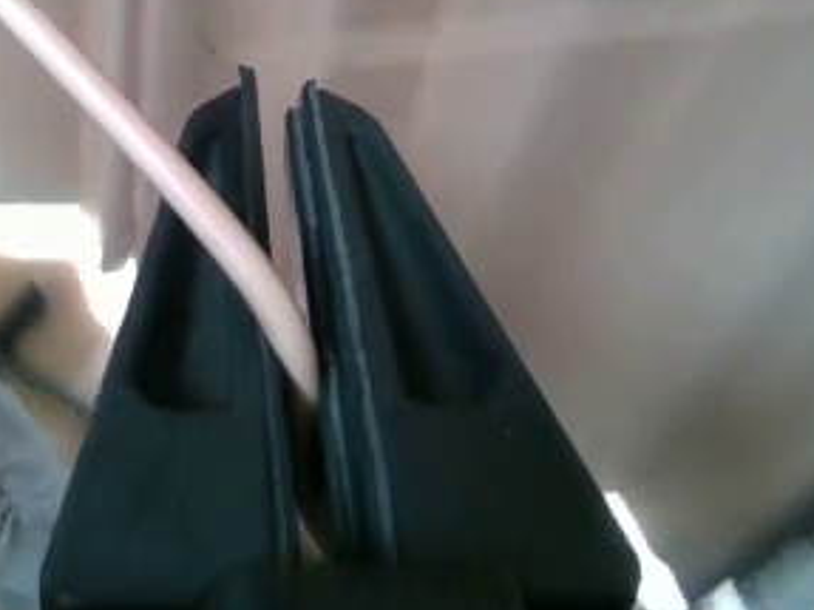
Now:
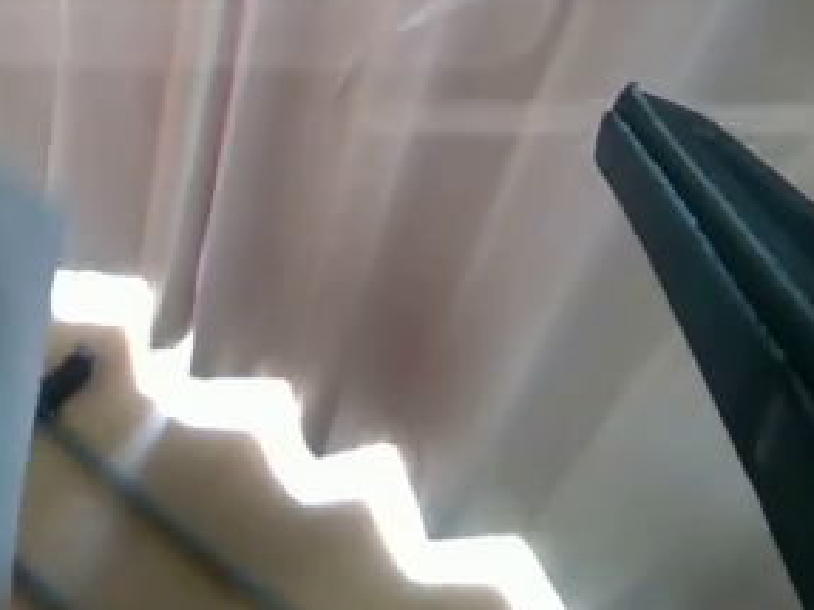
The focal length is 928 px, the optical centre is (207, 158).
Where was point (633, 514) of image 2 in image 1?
[573, 390]
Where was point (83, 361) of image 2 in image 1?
[36, 296]
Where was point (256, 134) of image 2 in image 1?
[174, 60]
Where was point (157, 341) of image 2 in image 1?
[106, 263]
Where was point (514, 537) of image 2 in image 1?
hidden
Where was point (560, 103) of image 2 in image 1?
[466, 18]
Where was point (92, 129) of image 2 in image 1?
[10, 68]
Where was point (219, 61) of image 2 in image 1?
out of view
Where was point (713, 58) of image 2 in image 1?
out of view
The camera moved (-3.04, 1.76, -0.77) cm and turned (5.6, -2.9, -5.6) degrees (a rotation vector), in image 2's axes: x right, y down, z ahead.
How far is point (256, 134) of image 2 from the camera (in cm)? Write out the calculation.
In image 1: (174, 60)
Lens distortion: small
With the camera's turn undone = (174, 60) rotated by (-5.6, 2.9, 5.6) degrees = (226, 151)
Disparity in x = 226 - 256 = -30 px
Pixels from centre = 226 - 207 = 19 px
Depth = (focal length * move right - pixels from centre * move ahead) / disparity = (928 * (-3.04) - 19 * (-0.77)) / (-30) = (-2821.12 - (-14.63)) / (-30) = -2806.49 / (-30) = 93.5 cm
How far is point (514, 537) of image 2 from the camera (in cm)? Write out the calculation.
In image 1: hidden, so can't triangulate
Depth: about 110.8 cm
